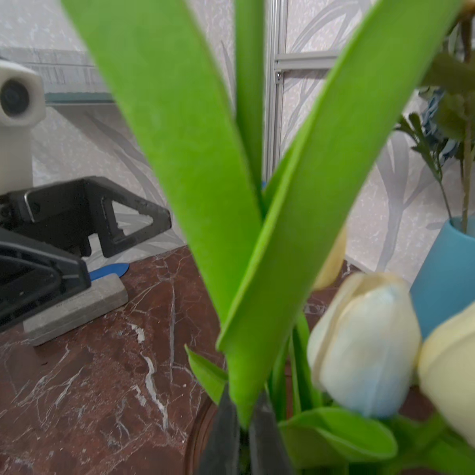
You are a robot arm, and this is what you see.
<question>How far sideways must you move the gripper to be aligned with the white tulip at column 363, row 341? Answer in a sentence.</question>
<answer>Lining my fingers up with the white tulip at column 363, row 341 takes a sideways move of 1.4 inches to the right.</answer>
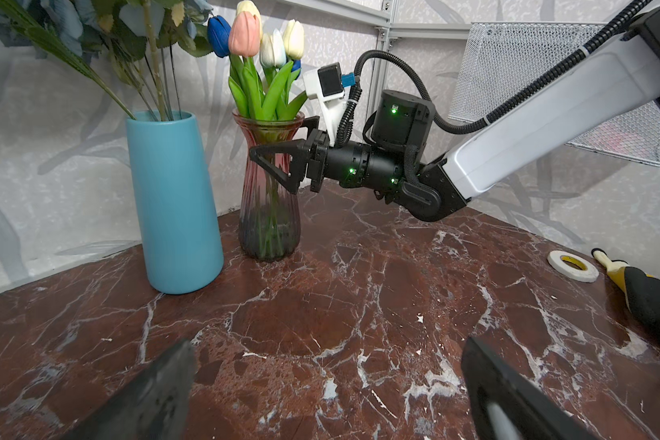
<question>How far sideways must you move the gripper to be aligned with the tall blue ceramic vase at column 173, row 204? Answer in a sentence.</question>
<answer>Lining my fingers up with the tall blue ceramic vase at column 173, row 204 takes a sideways move of 7.0 inches to the left.</answer>
